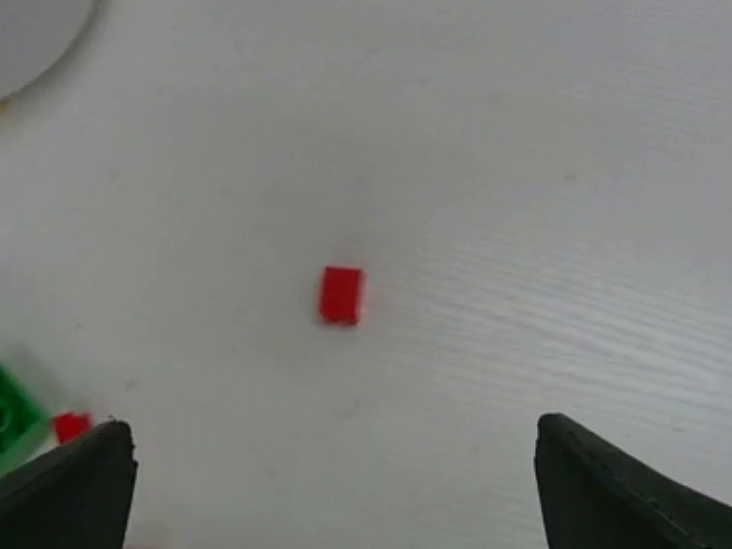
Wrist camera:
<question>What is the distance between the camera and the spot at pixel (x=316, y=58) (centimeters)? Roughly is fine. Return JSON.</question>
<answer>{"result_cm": 34}</answer>
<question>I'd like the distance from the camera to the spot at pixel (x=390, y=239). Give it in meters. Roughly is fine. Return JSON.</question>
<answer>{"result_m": 0.32}</answer>
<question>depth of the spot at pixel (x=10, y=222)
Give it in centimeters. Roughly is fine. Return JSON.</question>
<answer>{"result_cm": 34}</answer>
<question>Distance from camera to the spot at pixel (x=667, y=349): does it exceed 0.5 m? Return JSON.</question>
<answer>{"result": false}</answer>
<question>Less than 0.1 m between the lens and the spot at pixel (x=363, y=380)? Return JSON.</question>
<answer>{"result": false}</answer>
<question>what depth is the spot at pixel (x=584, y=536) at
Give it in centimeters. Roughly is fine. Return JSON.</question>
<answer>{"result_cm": 11}</answer>
